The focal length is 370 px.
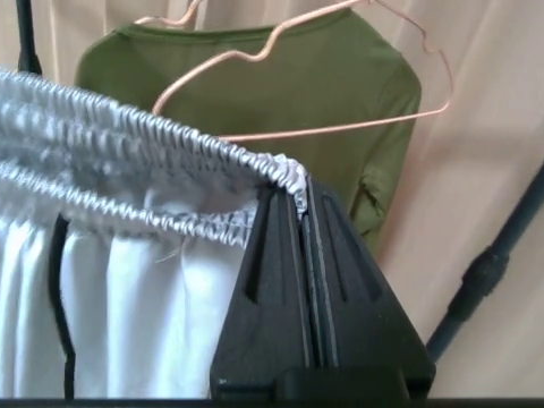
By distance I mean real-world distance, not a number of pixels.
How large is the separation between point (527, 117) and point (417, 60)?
0.178m

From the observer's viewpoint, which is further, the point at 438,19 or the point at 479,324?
the point at 479,324

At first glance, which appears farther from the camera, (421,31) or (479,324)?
(479,324)

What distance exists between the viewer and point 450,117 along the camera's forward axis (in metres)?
0.555

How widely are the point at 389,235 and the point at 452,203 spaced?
0.405 feet

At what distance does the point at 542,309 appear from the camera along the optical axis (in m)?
0.669

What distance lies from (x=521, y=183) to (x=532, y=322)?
299 millimetres

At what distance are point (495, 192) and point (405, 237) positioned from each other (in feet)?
0.542

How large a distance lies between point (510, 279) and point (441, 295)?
0.122 m

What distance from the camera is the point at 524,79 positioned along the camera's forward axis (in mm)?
504

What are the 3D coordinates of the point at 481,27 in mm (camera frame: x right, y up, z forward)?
(280, 236, 487)

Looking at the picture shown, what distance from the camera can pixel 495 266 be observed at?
15.11 inches

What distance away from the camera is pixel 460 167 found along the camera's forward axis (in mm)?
588

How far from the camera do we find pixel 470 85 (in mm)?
526

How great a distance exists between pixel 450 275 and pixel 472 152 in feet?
0.802

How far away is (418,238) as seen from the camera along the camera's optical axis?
0.668 m

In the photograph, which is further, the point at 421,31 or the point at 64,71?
the point at 64,71

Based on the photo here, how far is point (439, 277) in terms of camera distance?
0.693m

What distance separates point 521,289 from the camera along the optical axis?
2.162 feet

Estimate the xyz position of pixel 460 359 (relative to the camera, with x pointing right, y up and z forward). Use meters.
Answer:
(0.400, -0.330, 0.769)

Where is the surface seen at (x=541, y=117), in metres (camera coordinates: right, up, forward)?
(0.386, 0.124, 0.520)
